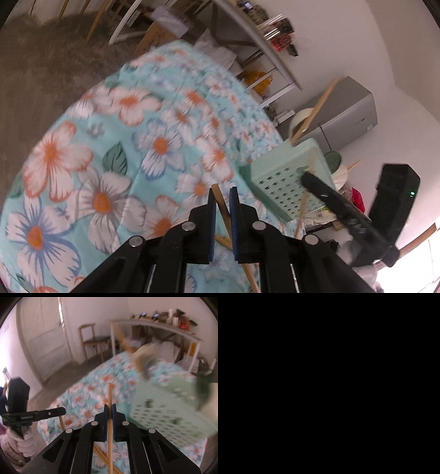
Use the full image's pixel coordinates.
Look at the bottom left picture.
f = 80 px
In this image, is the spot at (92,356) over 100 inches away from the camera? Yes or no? no
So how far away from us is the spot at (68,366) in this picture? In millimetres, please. approx. 1460 millimetres
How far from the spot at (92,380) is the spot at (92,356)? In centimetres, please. approx. 142.2 centimetres
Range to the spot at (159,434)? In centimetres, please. approx. 6.5 centimetres
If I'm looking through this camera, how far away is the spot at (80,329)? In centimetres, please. approx. 104.4 centimetres
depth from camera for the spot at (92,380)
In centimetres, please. approx. 33.4 centimetres
